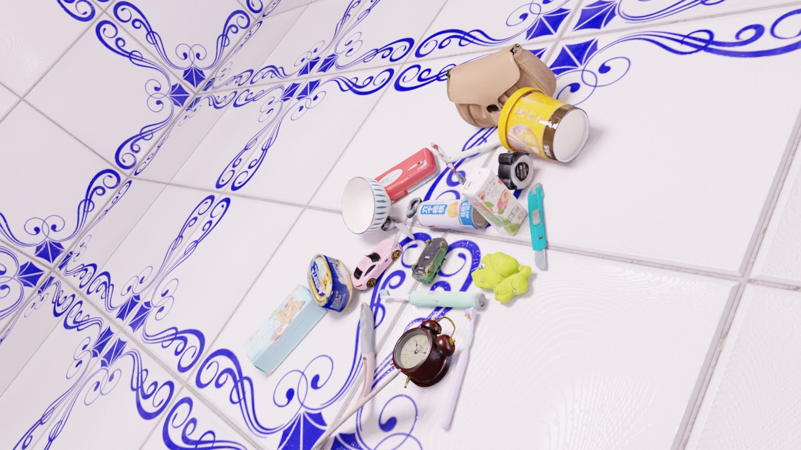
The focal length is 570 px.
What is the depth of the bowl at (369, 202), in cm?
117.1
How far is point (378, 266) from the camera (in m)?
1.095
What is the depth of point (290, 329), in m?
1.121
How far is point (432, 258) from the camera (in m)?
1.001
